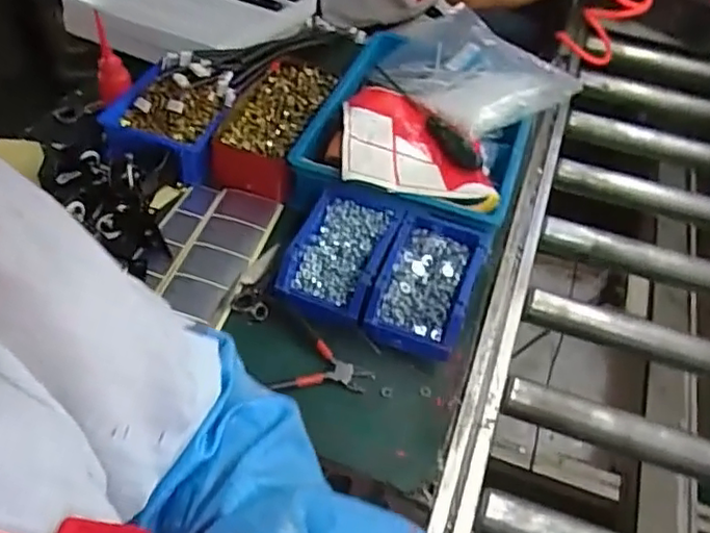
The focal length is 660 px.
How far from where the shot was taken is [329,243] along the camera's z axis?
786 mm

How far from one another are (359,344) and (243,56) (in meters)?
0.481

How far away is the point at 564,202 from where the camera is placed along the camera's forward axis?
1.094m

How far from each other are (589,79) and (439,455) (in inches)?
32.49

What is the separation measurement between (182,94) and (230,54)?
9.6 centimetres

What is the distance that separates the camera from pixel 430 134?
0.898 meters

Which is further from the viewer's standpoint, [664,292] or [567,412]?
[664,292]

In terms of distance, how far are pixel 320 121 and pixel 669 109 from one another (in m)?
0.686

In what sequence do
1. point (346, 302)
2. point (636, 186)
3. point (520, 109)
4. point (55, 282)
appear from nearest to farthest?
point (55, 282)
point (346, 302)
point (520, 109)
point (636, 186)

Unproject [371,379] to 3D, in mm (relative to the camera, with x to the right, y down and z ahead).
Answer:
(18, 122, 712)

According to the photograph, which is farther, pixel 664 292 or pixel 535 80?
pixel 664 292

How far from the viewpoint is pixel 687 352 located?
830 millimetres

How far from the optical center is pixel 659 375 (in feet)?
3.366

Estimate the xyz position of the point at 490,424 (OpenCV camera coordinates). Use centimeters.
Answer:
(14.6, 17.1, 71.5)

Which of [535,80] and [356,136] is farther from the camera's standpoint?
[535,80]

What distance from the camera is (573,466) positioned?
1.009m

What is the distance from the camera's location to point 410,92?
3.221 ft

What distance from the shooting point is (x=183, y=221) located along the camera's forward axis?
2.826 feet

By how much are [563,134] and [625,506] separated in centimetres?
60.3

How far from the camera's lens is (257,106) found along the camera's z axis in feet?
3.103

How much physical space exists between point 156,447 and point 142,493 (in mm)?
21

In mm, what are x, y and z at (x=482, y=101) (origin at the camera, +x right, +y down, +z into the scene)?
(181, -234, 940)

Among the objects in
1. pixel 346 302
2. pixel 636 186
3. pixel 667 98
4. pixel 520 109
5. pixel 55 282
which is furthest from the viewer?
pixel 667 98
